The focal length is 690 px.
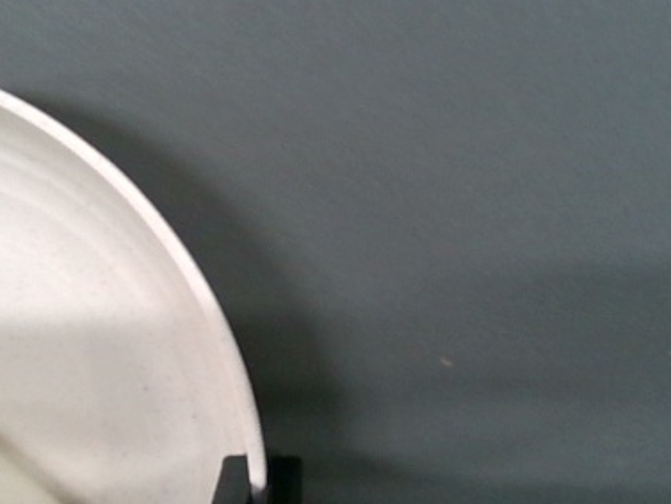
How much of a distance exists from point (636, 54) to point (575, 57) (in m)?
0.012

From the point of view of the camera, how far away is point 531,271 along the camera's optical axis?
0.161 m

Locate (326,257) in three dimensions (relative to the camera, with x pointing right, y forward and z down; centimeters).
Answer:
(-0.2, 16.6, 0.1)

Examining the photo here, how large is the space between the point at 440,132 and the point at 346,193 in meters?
0.025

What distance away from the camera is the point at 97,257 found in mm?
165

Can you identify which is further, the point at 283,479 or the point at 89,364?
the point at 89,364

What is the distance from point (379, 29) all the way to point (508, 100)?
32mm

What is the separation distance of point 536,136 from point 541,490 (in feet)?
0.281

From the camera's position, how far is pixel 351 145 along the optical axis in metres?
0.160

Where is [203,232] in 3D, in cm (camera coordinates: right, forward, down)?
(-3.3, 16.8, -0.5)

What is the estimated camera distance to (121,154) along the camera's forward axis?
0.548ft

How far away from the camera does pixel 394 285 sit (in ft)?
0.542

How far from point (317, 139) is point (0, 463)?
0.120 metres

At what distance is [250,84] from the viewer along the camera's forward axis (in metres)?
0.160

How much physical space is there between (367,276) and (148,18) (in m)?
0.080

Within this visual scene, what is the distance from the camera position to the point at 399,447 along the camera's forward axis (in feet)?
0.566

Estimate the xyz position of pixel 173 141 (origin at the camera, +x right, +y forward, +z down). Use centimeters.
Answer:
(-3.9, 16.5, -2.7)

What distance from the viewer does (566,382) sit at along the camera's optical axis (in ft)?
0.541

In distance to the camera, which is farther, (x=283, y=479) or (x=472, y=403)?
(x=472, y=403)

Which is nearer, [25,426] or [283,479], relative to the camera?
[283,479]

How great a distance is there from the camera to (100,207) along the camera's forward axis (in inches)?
6.22
